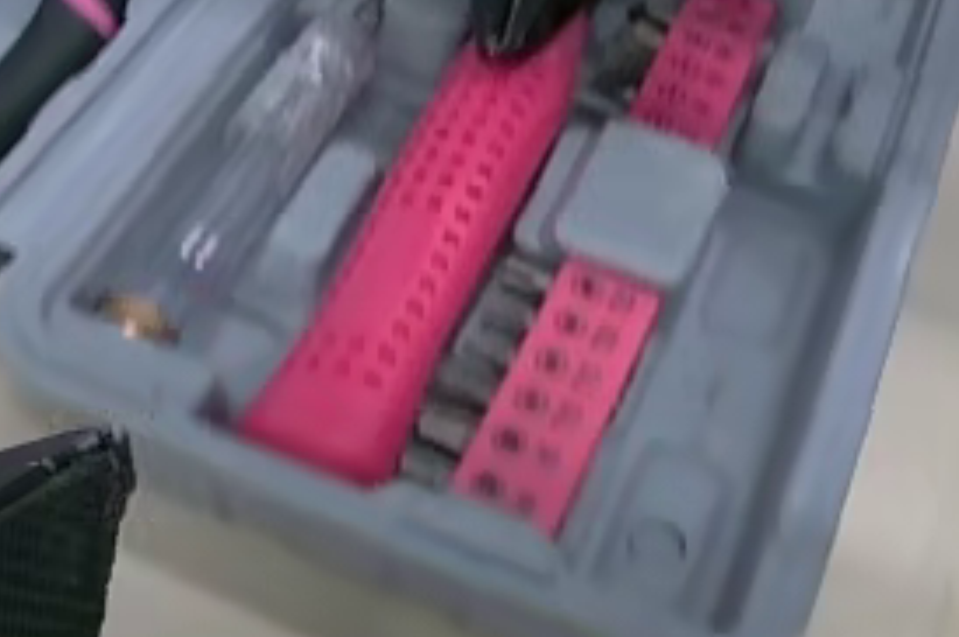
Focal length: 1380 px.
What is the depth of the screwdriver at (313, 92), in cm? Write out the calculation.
Actual size ~ 1.4 cm
Endpoints: (273, 64), (345, 114)
Size in pixels = sqrt((345 - 273)**2 + (114 - 64)**2) = 88 px
Depth = focal length * actual size / size in pixels = 1380 * 1.4 / 88 = 22.0 cm
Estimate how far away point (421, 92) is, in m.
0.233
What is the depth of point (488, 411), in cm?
19.8
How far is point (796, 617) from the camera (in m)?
0.176
